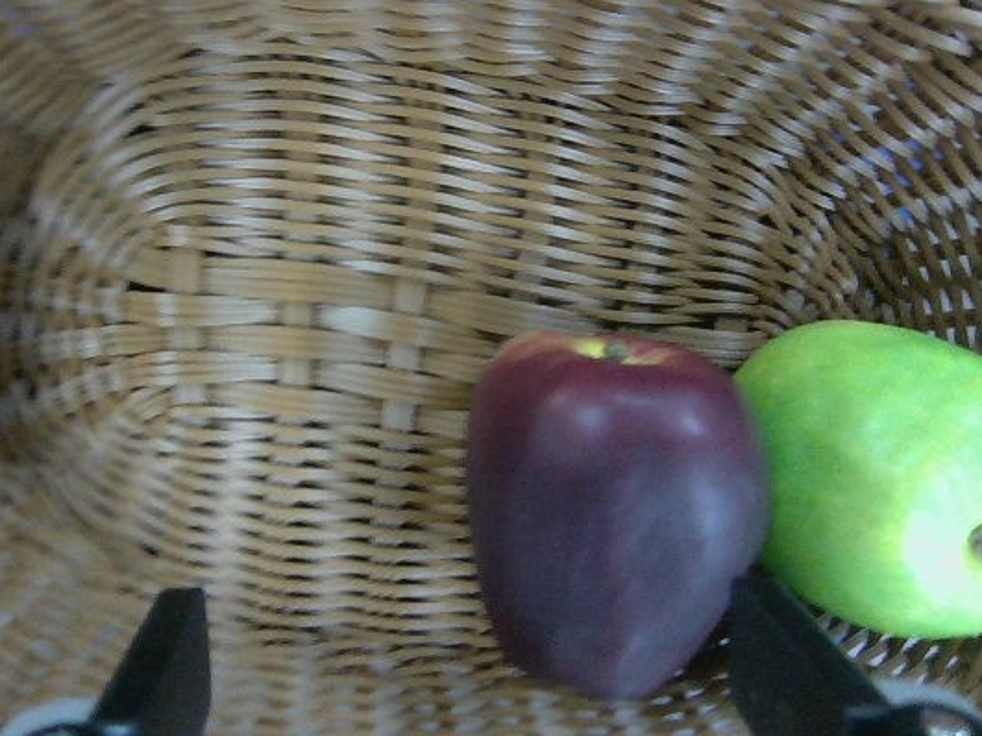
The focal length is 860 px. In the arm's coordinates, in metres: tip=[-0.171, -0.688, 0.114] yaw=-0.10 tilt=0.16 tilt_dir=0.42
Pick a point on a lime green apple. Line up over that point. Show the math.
Lime green apple: at (870, 411)
Going straight down, the gripper lands at: (395, 478)
Error right in the image ≈ 0.108 m
Error up in the image ≈ 0.026 m
Image right, in the arm's axes = (cos(yaw), sin(yaw)) = (cos(-0.10), sin(-0.10)) = (0.995, -0.100)
Image up, in the arm's axes = (-sin(yaw), cos(yaw)) = (0.100, 0.995)
Move = error right * image right + error up * image up = 0.108 * (0.995, -0.100) + 0.026 * (0.100, 0.995) = (0.110, 0.015) m
Target = tip + move = (-0.171, -0.688) + (0.110, 0.015) = (-0.061, -0.673) m
Distance to move = sqrt(0.110^2 + 0.015^2) = 0.111 m
Lined up before the move (within 0.02 m)? 0.111 >= 0.02, so no
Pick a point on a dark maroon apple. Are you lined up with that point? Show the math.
Dark maroon apple: at (620, 490)
Going straight down, the gripper lands at: (395, 478)
Error right in the image ≈ 0.040 m
Error up in the image ≈ 0.013 m
Image right, in the arm's axes = (cos(yaw), sin(yaw)) = (cos(-0.10), sin(-0.10)) = (0.995, -0.100)
Image up, in the arm's axes = (-sin(yaw), cos(yaw)) = (0.100, 0.995)
Move = error right * image right + error up * image up = 0.040 * (0.995, -0.100) + 0.013 * (0.100, 0.995) = (0.041, 0.009) m
Target = tip + move = (-0.171, -0.688) + (0.041, 0.009) = (-0.130, -0.679) m
Distance to move = sqrt(0.041^2 + 0.009^2) = 0.042 m
Lined up (within 0.02 m)? 0.042 >= 0.02, so no
